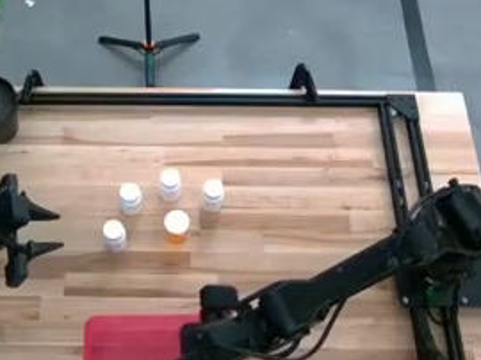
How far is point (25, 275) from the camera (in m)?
0.857
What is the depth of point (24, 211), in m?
0.850
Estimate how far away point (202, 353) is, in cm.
73.7
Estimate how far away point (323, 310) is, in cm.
69.6
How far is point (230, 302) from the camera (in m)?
0.892
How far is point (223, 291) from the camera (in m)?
0.895
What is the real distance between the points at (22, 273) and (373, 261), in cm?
49.7
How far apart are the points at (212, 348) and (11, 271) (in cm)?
33.1
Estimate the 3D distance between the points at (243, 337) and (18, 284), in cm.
36.0
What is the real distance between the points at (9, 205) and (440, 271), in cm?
67.3
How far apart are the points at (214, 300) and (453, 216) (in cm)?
36.3
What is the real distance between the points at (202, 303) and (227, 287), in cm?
4.8
